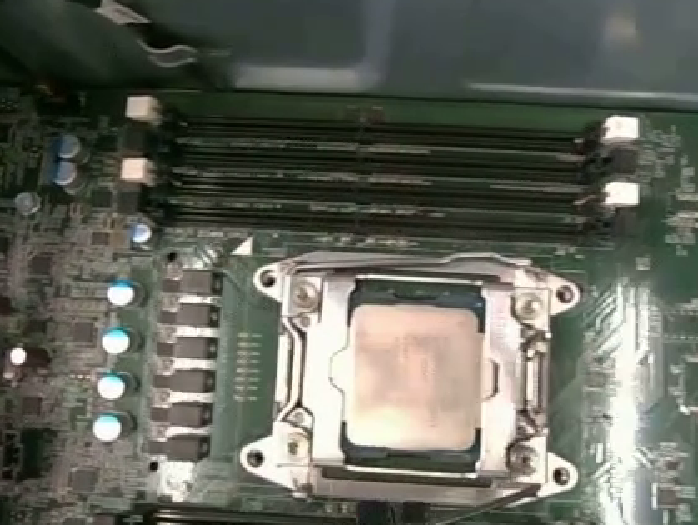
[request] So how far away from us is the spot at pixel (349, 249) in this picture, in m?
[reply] 0.212 m
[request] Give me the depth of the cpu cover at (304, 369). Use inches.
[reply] 8.0 in
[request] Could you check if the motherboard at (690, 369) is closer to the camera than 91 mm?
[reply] no
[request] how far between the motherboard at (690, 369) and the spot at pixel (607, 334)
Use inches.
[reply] 1.1 in
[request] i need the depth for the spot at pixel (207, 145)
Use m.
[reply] 0.216 m
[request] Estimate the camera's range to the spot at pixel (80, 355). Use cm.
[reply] 21.0 cm
